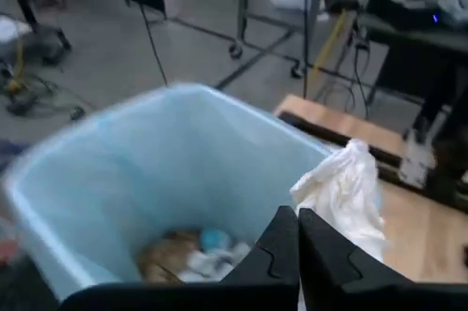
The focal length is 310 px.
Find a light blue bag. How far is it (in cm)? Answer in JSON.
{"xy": [158, 160], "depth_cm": 30.0}
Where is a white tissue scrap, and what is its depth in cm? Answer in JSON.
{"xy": [346, 191], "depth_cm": 12.9}
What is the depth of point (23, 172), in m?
0.203
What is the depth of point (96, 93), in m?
2.070
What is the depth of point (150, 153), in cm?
29.1
